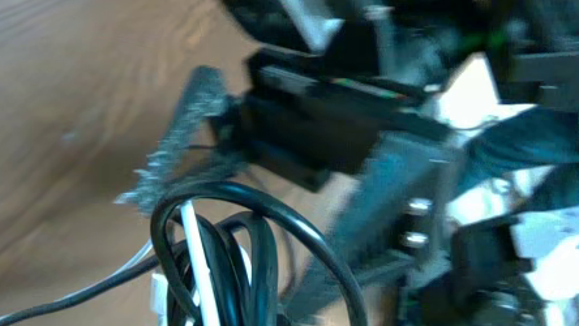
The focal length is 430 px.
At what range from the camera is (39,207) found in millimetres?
399

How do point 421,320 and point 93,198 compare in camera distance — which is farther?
point 421,320

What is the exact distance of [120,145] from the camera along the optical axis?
0.490 metres

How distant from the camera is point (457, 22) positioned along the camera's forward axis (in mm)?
218

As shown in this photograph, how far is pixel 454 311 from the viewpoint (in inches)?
16.64

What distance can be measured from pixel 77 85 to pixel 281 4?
46.2 centimetres

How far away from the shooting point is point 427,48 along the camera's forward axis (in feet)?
0.692

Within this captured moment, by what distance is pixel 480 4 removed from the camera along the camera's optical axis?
0.219 metres

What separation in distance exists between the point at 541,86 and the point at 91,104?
47.2cm

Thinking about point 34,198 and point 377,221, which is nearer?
point 377,221

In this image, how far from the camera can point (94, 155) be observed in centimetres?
46.5

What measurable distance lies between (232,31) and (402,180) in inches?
25.58

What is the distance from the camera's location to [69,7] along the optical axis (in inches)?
24.03

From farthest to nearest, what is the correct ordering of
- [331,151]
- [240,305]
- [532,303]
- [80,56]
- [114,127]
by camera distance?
[80,56]
[114,127]
[532,303]
[331,151]
[240,305]

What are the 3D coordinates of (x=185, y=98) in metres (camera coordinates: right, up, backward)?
(-0.053, 0.032, -0.212)

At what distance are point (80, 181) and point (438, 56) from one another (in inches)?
14.89

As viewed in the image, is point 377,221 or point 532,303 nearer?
point 377,221

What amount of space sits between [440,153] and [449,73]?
83mm

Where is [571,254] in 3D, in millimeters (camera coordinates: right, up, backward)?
(227, -75, -362)

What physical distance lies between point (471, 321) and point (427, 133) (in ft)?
1.014

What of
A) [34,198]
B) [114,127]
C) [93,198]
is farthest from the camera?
[114,127]

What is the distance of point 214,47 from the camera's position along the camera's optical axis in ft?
2.275

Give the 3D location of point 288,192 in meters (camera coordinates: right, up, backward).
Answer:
(-0.002, -0.038, -0.545)
